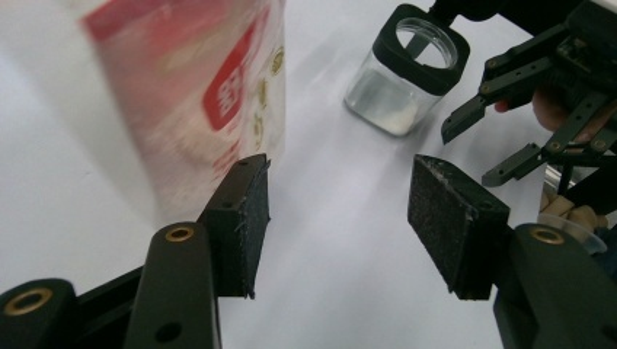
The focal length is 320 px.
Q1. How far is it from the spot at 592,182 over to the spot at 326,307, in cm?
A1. 49.0

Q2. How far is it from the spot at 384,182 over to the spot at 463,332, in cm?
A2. 13.4

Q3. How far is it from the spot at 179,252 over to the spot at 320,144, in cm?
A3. 22.6

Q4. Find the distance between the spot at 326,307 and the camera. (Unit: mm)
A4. 223

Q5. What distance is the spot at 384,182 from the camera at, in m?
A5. 0.285

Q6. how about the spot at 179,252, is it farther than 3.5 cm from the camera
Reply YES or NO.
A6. YES

